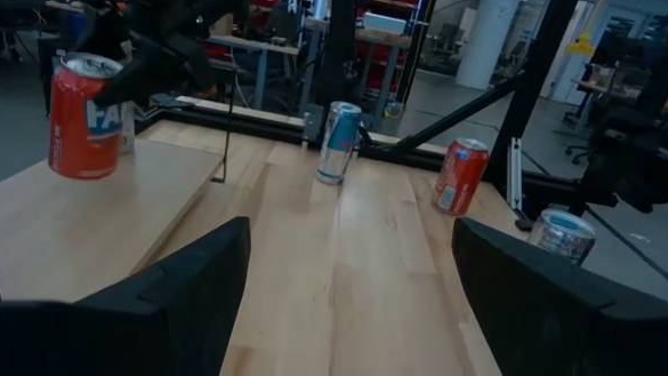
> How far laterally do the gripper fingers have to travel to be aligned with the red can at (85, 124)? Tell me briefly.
0.245 m left, more or less.
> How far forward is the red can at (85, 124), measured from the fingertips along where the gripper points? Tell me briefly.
Roughly 0.252 m.
